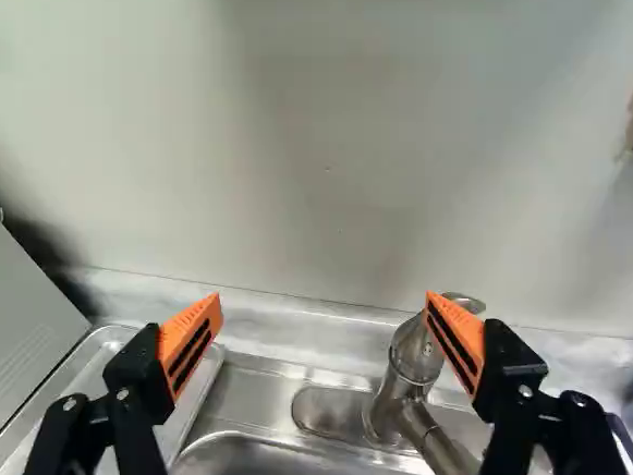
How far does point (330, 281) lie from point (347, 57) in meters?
0.253

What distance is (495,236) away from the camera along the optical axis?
270 mm

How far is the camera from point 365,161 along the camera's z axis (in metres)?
0.250

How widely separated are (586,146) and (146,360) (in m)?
0.337

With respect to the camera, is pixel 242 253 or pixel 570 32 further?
pixel 242 253

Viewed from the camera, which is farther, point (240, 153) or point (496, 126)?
point (240, 153)

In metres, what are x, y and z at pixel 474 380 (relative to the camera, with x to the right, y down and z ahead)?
(0.075, 0.068, 0.120)

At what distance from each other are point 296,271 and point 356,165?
17.0cm

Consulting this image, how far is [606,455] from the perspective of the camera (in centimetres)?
7.6

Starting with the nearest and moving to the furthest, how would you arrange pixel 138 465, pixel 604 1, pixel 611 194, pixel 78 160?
pixel 138 465, pixel 604 1, pixel 611 194, pixel 78 160

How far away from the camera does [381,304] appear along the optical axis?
0.365 m

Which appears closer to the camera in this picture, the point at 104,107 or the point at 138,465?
the point at 138,465

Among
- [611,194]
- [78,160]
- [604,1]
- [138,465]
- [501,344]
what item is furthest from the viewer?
[78,160]

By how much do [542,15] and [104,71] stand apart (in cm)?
36.4

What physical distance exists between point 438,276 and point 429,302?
0.531 ft

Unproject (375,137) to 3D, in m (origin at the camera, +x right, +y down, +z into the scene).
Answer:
(0.054, -0.090, 0.235)

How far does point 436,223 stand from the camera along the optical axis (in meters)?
0.274

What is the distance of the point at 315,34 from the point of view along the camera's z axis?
0.657 feet

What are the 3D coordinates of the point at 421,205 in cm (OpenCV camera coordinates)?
(10.8, -3.3, 26.5)

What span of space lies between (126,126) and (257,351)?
348mm

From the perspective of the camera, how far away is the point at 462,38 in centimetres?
18.4

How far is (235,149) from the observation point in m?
0.269

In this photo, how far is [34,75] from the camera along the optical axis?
26.4cm
